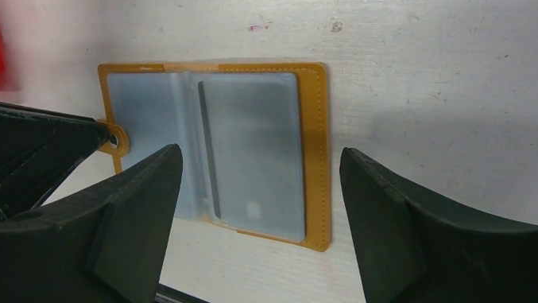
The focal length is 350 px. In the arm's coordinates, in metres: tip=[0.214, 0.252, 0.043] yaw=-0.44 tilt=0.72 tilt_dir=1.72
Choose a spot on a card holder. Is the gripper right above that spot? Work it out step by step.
Card holder: at (242, 112)
Going straight down, the gripper lands at: (293, 127)
Offset right in the image ≈ -0.030 m
Offset up in the image ≈ 0.005 m
Image right, in the arm's axes = (cos(yaw), sin(yaw)) = (cos(-0.44), sin(-0.44)) = (0.905, -0.426)
Image up, in the arm's axes = (-sin(yaw), cos(yaw)) = (0.426, 0.905)
Move = offset right · image right + offset up · image up = -0.030 · (0.905, -0.426) + 0.005 · (0.426, 0.905) = (-0.025, 0.017) m
New position = tip + move = (0.214, 0.252) + (-0.025, 0.017) = (0.189, 0.269) m
Distance to move = √((-0.025)² + 0.017²) = 0.030 m
Lined up (within 0.02 m)? 0.030 ≥ 0.02, so no
